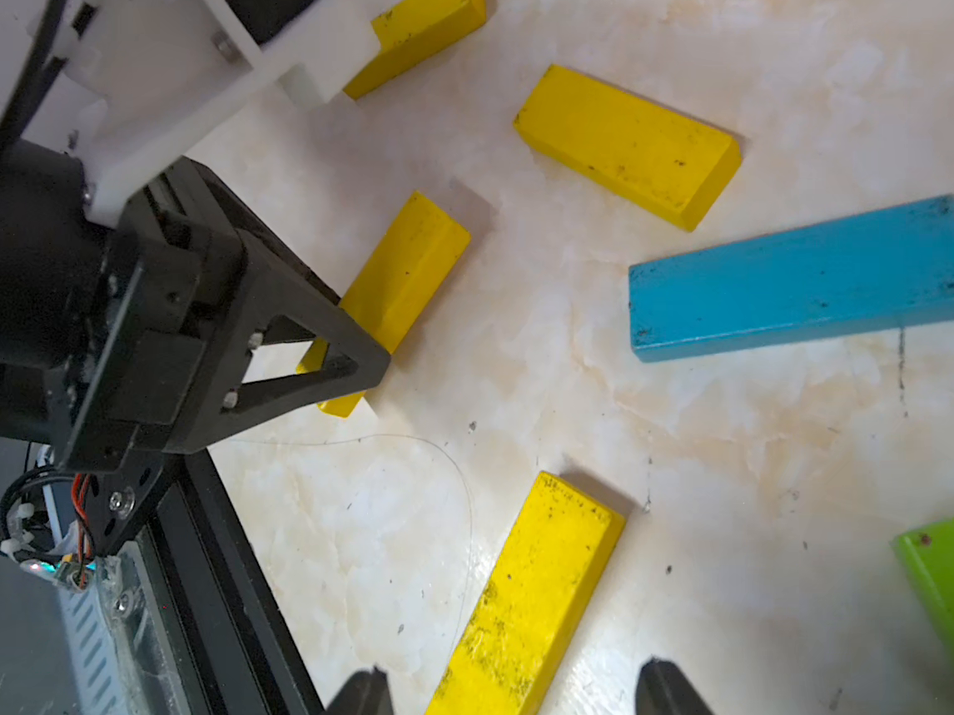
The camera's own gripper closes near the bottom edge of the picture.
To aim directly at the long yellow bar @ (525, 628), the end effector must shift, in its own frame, down.
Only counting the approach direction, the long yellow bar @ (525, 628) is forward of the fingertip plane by 0.065 meters.
